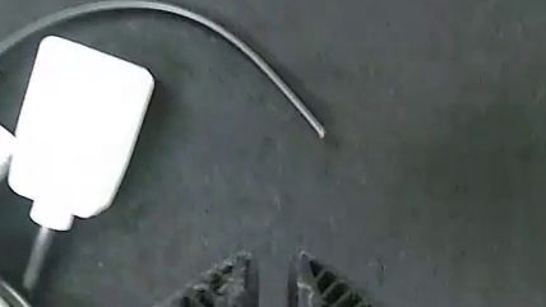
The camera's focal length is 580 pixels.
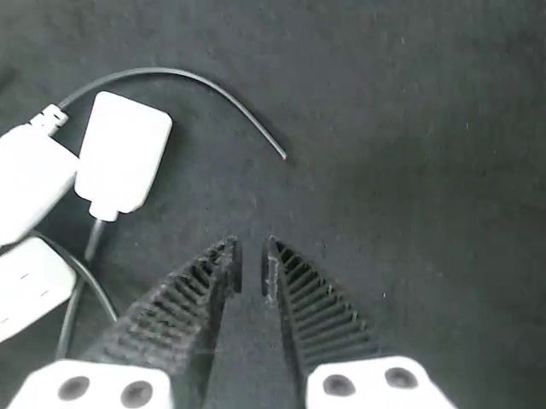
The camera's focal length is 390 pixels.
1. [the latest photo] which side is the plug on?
left
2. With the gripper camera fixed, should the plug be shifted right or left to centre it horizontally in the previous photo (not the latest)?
right
